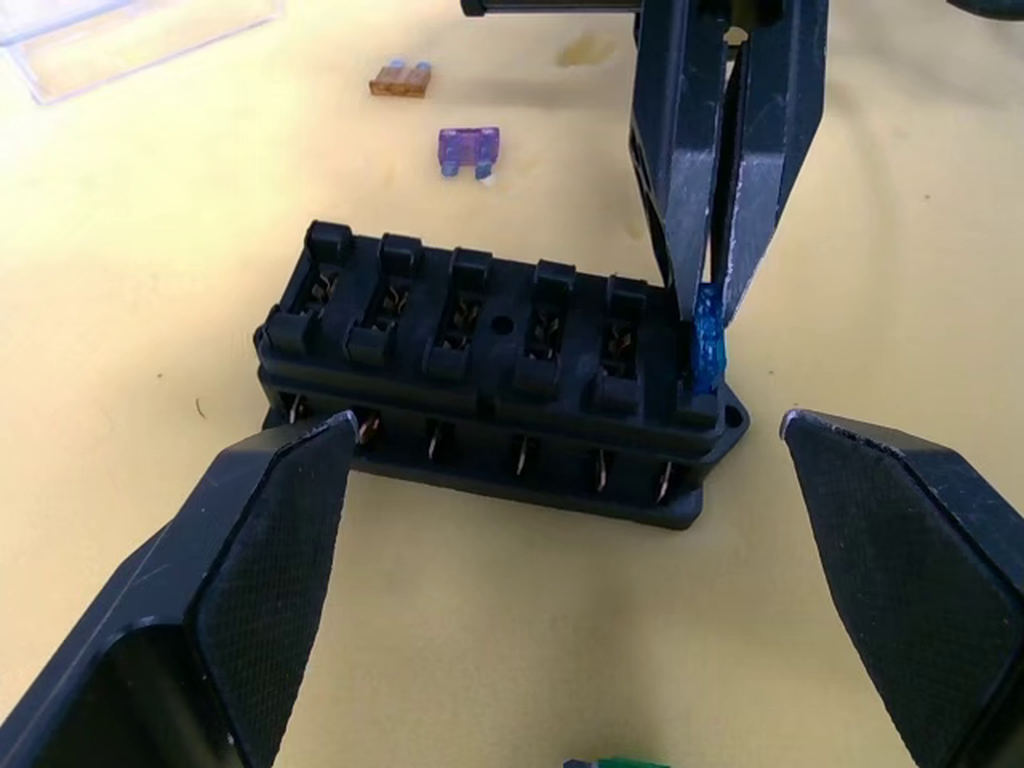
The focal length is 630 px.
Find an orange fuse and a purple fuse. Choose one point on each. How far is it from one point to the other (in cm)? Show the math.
Orange fuse: at (400, 76), depth ~ 21.6 cm
Purple fuse: at (468, 151), depth ~ 19.3 cm
Gap across the image ~ 4.2 cm
Depth gap = 21.6 - 19.3 = 2.3 cm
Straight-line distance = sqrt(gap across the image**2 + depth gap**2) = sqrt(4.2**2 + 2.3**2) = 4.8 cm
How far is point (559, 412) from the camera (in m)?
0.121
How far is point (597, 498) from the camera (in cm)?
13.2
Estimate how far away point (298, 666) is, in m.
0.077
